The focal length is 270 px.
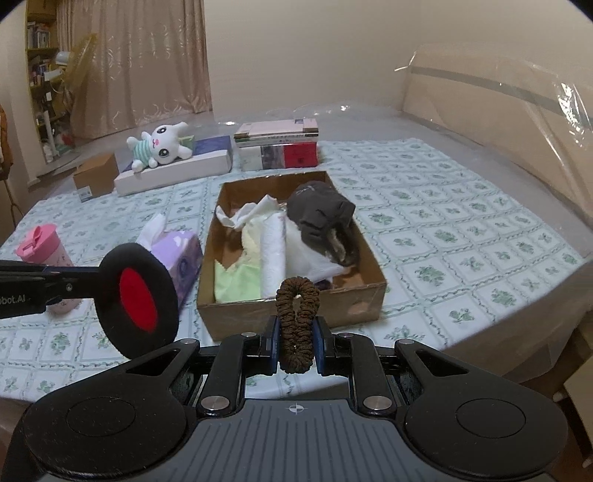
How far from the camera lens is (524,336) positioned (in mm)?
377

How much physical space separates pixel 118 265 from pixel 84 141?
2.616 metres

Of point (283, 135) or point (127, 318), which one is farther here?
point (283, 135)

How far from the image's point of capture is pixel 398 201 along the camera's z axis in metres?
0.588

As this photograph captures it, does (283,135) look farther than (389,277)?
Yes

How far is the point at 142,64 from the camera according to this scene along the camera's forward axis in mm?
1588

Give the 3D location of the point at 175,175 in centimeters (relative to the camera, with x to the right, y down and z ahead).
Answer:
(-33.9, -22.9, 71.0)

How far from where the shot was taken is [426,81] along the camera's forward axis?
1292 millimetres

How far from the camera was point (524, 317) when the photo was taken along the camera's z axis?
34.3 centimetres

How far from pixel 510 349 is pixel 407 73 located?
1.765 metres

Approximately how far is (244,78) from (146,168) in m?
0.973

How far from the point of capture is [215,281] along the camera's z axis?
0.362 meters

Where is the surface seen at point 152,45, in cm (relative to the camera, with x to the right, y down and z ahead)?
(-114.3, -168.6, 152.0)

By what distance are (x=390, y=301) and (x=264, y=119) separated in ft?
4.332

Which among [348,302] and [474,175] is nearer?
[348,302]

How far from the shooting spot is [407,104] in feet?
5.014

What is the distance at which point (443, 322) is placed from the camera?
12.95 inches

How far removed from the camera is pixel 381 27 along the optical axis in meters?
1.215

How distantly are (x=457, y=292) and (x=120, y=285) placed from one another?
0.424 meters

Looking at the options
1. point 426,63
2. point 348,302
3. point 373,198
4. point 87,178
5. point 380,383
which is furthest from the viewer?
point 426,63

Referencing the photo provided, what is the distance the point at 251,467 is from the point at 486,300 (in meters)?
0.436

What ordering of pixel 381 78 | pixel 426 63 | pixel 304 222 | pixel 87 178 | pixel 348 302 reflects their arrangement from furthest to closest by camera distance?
1. pixel 381 78
2. pixel 426 63
3. pixel 87 178
4. pixel 304 222
5. pixel 348 302

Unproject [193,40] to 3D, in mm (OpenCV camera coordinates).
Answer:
(-787, -1662, 1557)
